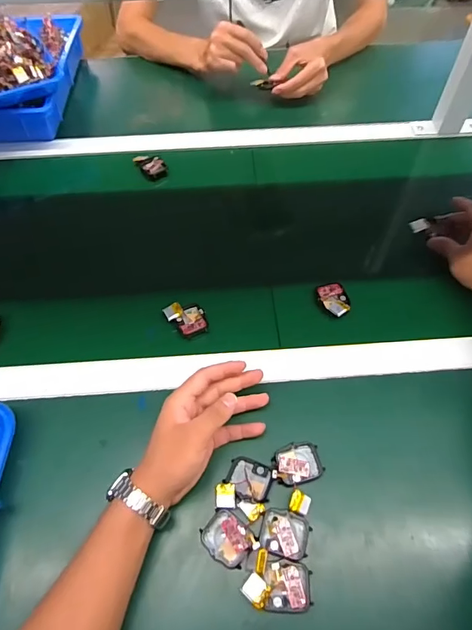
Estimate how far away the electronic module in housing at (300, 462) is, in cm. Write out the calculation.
Opposite edges: (272, 464), (321, 464)
Actual span: about 5.1 cm
Span in pixels = 321 - 272 = 49 px
Focal length: about 420 px
Depth = focal length * actual span / span in pixels = 420 * 5.1 / 49 = 43.7 cm
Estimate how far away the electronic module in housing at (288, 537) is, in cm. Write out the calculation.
Opposite edges: (259, 530), (308, 539)
Actual span: about 4.6 cm
Span in pixels = sqrt((308 - 259)^2 + (539 - 530)^2) = 50 px
Depth = focal length * actual span / span in pixels = 420 * 4.6 / 50 = 38.6 cm
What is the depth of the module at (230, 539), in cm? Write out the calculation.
Opposite edges: (208, 521), (248, 554)
Actual span: about 4.8 cm
Span in pixels = sqrt((248 - 208)^2 + (554 - 521)^2) = 52 px
Depth = focal length * actual span / span in pixels = 420 * 4.8 / 52 = 38.8 cm
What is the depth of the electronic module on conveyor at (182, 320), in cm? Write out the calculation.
Opposite edges: (162, 313), (205, 313)
Actual span: about 5.4 cm
Span in pixels = 205 - 162 = 43 px
Depth = focal length * actual span / span in pixels = 420 * 5.4 / 43 = 52.7 cm
